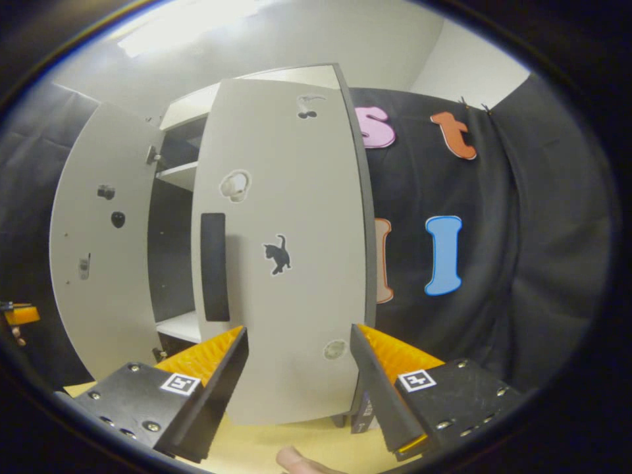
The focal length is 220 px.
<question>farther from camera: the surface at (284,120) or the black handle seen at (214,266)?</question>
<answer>surface at (284,120)</answer>
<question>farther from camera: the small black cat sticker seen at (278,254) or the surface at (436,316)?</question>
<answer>surface at (436,316)</answer>
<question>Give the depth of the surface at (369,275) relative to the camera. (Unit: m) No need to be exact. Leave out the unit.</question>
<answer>0.33</answer>
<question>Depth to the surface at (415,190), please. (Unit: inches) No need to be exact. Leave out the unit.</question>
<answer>27</answer>
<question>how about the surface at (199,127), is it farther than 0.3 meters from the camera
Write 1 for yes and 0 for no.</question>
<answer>1</answer>
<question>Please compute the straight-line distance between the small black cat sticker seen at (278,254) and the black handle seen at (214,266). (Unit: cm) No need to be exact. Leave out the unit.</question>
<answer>9</answer>
